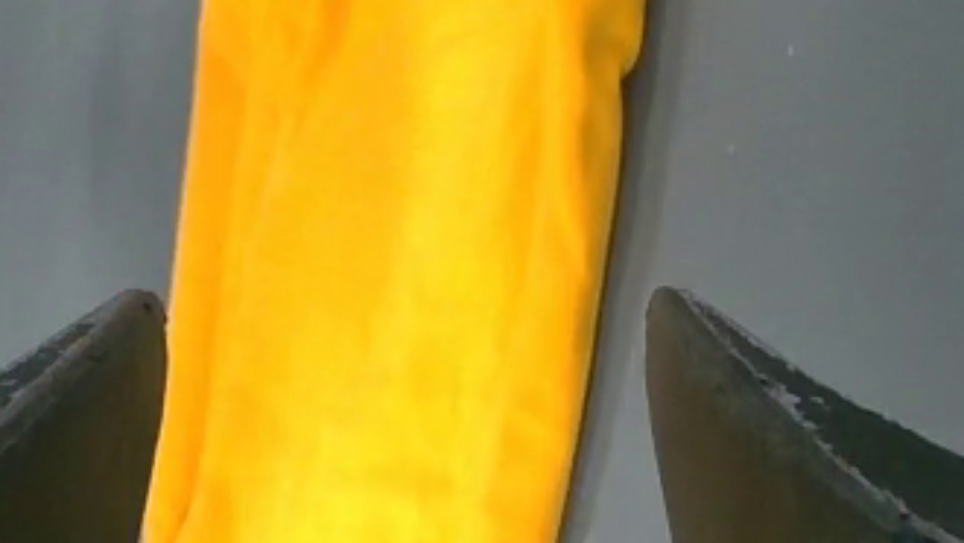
- How much reach is still needed along the approach axis to get level with the orange t-shirt at pixel (407, 121)? Roughly is fine.
- Approx. 147 millimetres
